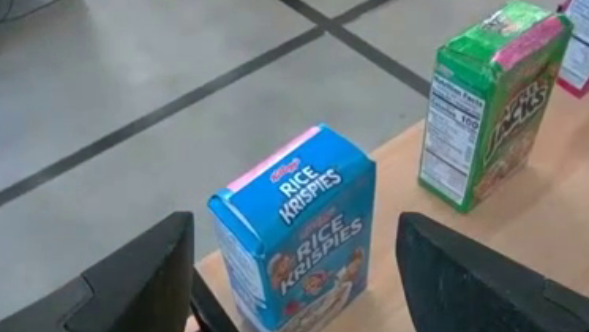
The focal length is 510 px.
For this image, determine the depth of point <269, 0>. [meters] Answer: 2.47 m.
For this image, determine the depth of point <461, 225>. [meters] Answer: 0.36 m.
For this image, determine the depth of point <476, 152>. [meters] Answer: 0.32 m.
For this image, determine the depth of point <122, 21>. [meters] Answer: 2.48 m.
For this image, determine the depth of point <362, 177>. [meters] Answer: 0.24 m.
